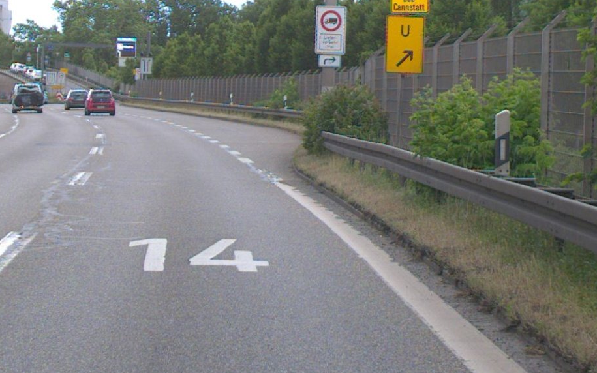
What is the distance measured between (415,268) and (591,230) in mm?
3651

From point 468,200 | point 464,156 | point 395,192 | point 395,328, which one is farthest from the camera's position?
point 395,192

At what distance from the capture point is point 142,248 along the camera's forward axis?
20.7m

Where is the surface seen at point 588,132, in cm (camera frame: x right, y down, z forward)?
(284, -52, 2198)

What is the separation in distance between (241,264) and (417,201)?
6.16 metres

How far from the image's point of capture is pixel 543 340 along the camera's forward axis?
13408 mm

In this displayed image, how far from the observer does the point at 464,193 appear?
77.3 ft

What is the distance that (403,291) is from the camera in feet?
54.6

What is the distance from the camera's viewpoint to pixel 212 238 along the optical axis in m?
22.0

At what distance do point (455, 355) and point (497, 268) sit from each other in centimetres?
401

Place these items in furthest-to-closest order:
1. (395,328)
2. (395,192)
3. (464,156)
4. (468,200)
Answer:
(395,192), (464,156), (468,200), (395,328)

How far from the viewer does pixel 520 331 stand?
13.9 metres

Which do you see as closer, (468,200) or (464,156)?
(468,200)

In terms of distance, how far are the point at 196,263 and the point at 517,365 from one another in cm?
703

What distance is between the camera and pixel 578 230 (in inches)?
617

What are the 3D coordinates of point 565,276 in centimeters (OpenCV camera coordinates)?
(181, 60, 1521)

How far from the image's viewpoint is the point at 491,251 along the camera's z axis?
59.3ft

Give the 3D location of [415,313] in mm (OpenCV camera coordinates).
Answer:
(791, 847, 15080)

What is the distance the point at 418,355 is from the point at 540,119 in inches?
435

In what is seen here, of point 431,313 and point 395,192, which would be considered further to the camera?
point 395,192

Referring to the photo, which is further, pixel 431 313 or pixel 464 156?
pixel 464 156

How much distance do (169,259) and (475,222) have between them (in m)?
3.01

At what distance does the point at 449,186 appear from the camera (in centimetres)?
2414
